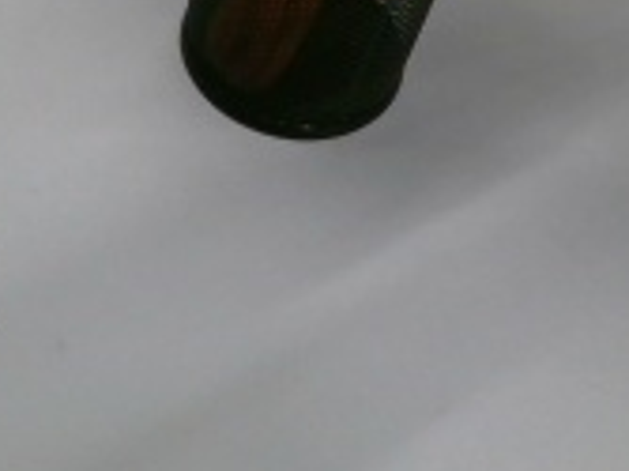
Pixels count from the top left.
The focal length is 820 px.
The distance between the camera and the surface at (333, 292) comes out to 10in.
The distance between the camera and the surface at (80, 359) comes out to 9in.
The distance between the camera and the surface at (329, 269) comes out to 10in.
